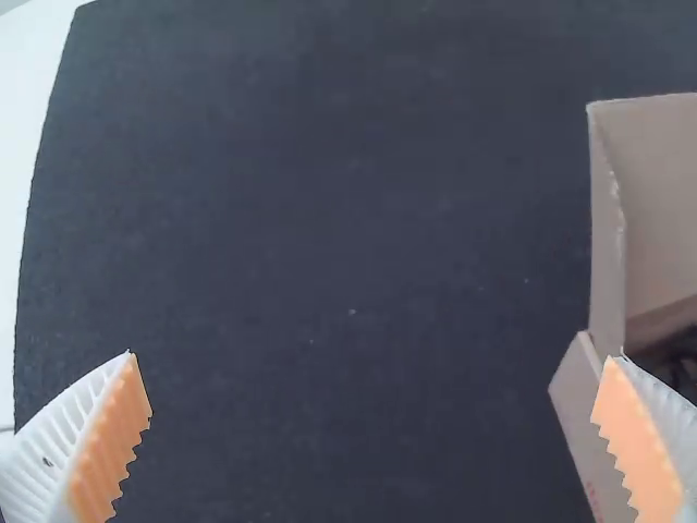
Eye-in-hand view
From the viewpoint of this photo, pixel 505,45 is 60 cm away.
Pixel 635,470 sits 10 cm from the camera.
The estimated depth of pixel 484,501 from the camera is 35 cm.
Measured from the camera, pixel 96,125 is 56 cm away.
Along the camera's viewing axis, pixel 19,393 is 39 cm out.
The real-world distance between pixel 96,125 and pixel 484,501 is approximately 51 cm.
Pixel 215,365 lies at roughly 41 cm from the camera.
